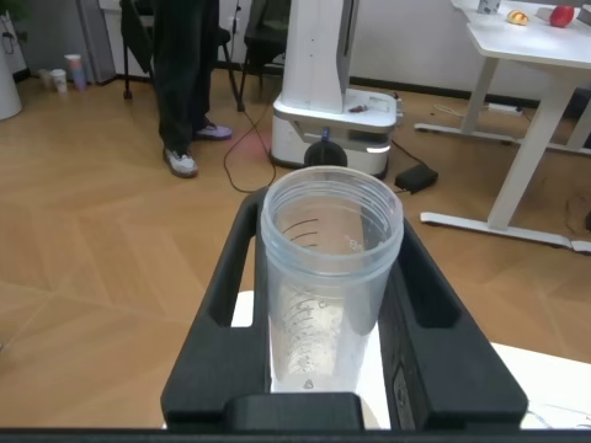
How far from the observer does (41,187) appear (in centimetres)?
169.3

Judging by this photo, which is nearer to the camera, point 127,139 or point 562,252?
point 562,252

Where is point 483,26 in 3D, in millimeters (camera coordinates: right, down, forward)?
(682, -709, 1451)

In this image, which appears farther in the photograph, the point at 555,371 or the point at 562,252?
the point at 562,252

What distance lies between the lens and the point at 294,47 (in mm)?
1671

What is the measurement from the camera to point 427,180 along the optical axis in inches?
73.83

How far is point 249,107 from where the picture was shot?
249.8 cm

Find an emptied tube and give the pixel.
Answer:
(330,277)

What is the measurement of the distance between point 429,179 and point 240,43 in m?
1.840

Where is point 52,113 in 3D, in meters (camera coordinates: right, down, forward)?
(-1.424, -0.631, 2.270)

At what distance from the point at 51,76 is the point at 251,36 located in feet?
4.336

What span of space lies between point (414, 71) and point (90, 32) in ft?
7.281

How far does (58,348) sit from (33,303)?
0.220m

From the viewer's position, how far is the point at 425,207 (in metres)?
1.769

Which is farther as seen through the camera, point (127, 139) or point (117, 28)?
point (117, 28)

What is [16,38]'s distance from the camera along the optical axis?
246.6cm

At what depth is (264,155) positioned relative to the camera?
203.5 centimetres

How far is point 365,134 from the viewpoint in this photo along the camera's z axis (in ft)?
6.037
